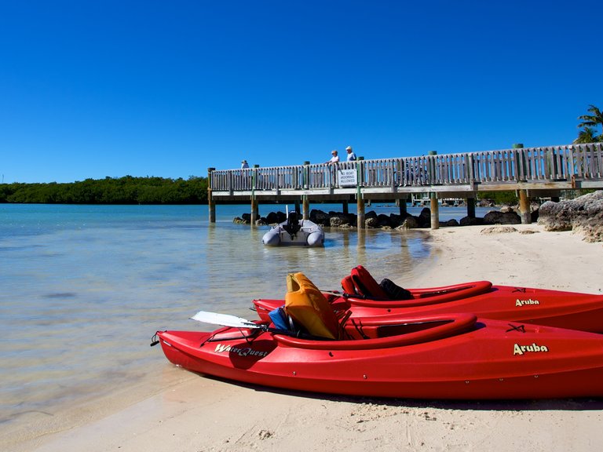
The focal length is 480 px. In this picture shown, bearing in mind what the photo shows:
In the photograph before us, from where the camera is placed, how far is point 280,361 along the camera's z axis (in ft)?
13.0

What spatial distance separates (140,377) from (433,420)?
111 inches

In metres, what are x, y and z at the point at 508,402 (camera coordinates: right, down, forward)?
(1.55, 1.32, 3.52)

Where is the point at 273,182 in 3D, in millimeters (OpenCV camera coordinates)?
(-1512, -2388, 26140)

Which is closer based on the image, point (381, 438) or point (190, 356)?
point (381, 438)

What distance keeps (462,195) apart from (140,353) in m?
16.3

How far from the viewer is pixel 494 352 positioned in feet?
11.2

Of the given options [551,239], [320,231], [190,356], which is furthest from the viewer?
[320,231]

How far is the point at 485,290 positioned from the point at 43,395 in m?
4.42

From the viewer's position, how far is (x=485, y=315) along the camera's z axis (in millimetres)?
4786

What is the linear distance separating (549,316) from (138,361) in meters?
4.23

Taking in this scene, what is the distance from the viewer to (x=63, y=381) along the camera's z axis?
4578 millimetres

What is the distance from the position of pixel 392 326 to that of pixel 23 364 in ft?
12.5

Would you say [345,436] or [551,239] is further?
[551,239]

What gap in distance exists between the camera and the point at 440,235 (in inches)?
687

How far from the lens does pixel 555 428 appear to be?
10.2ft

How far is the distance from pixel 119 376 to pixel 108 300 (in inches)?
145

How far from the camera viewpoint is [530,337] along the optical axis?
3447mm

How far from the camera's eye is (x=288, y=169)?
2517 cm

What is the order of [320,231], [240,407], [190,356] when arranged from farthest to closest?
[320,231] > [190,356] > [240,407]

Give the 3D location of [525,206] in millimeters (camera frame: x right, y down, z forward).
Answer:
(7956, -683, 16695)

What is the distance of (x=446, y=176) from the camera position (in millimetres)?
18627

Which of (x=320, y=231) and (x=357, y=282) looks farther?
(x=320, y=231)
